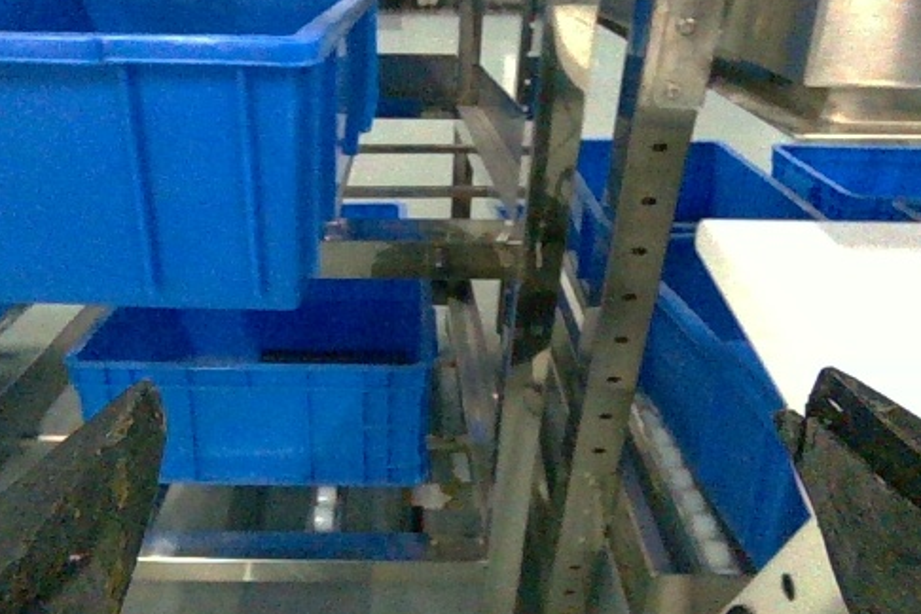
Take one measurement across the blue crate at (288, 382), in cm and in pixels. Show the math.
True size ≈ 40.2 cm
Edges: (72, 382), (429, 382)
Apparent size = 429 − 72 = 357 px
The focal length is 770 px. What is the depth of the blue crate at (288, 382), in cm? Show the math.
Distance = focal length × true size / apparent size = 770 × 40.2 / 357 = 86.7 cm
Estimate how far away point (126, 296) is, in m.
0.475
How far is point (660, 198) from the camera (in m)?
0.651
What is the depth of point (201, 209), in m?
0.451
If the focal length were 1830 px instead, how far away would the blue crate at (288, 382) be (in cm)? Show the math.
Distance = focal length × true size / apparent size = 1830 × 40.2 / 357 = 206.1 cm
